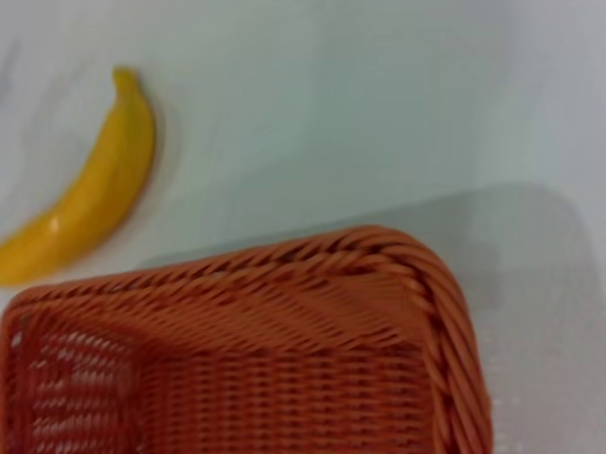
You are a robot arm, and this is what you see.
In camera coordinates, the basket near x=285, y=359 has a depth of 29.2 cm.
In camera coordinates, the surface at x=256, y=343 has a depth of 28.9 cm.
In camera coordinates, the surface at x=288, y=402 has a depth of 28.8 cm.
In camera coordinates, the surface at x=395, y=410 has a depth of 26.3 cm.
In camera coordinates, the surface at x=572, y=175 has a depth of 25.2 cm.
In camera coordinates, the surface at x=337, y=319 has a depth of 25.5 cm.
